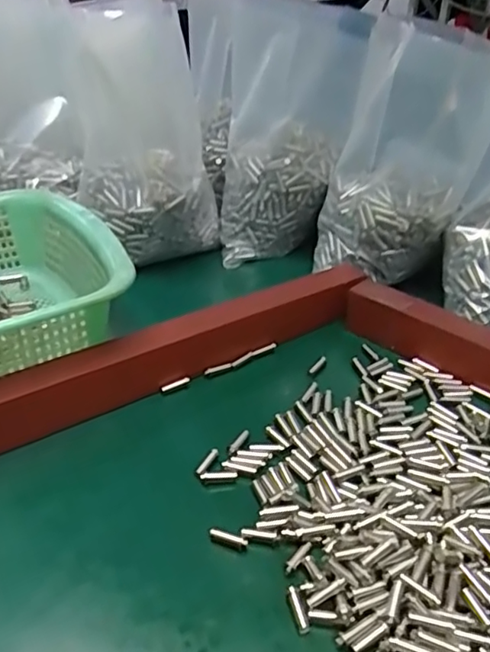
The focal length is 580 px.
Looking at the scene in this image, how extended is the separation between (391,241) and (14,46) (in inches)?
15.74

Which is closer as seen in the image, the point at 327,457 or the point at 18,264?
the point at 327,457

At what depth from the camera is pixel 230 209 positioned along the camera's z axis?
576 mm

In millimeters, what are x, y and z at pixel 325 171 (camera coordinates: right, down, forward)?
(76, -145, 543)

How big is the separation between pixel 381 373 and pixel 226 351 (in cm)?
11.5

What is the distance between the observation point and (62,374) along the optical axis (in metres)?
0.367

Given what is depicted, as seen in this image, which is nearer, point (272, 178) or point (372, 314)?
point (372, 314)

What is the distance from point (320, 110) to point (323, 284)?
0.584 feet

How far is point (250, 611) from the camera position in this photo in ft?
0.900

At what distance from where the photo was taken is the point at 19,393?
350mm

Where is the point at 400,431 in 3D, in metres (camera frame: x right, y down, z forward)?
(0.100, 0.068, 0.366)

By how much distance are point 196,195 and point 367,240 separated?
0.163 m

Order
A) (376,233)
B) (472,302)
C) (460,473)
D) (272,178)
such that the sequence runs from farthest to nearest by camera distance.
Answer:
(272,178) > (376,233) > (472,302) > (460,473)

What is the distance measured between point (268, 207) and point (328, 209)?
0.064m

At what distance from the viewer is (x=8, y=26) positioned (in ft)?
1.801

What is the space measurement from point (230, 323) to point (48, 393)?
134mm

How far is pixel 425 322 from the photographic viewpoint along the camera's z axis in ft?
1.392

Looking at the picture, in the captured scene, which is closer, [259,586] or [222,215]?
[259,586]

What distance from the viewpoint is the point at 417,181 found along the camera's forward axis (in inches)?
19.48

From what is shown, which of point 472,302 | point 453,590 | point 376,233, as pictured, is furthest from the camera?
point 376,233

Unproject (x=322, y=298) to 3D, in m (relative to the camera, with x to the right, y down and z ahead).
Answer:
(0.061, -0.022, 0.456)

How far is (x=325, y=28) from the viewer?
20.36 inches

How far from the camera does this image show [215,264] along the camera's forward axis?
57.5 centimetres
